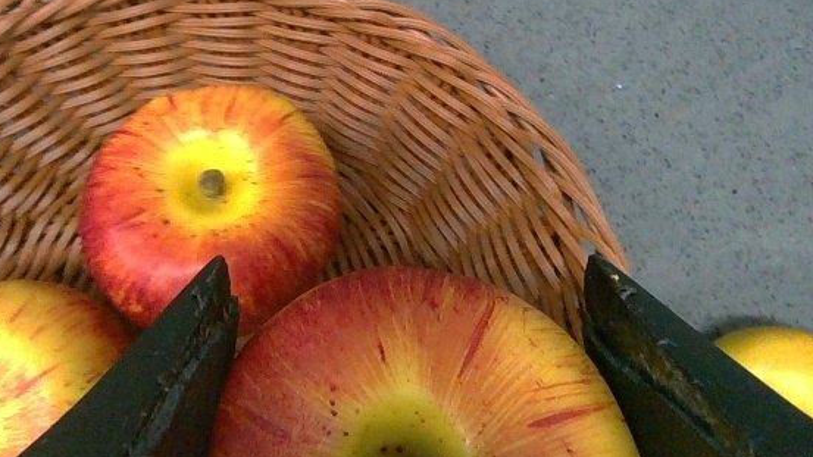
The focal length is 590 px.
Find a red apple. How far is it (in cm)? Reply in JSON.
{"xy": [216, 171], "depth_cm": 14.8}
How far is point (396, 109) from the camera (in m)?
0.204
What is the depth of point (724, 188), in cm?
26.2
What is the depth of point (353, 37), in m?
0.196
